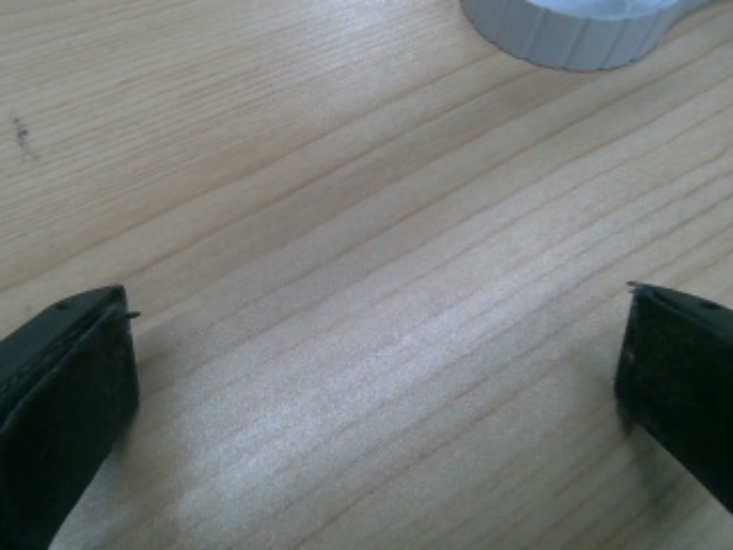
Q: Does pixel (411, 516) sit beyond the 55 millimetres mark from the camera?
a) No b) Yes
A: b
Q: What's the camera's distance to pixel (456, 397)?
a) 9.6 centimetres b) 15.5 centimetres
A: a
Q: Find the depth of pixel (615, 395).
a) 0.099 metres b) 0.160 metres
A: a
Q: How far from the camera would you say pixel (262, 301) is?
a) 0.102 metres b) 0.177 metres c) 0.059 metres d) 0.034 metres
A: a
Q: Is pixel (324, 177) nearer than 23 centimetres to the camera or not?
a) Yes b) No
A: a
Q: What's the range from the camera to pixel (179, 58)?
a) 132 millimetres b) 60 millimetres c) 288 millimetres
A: a
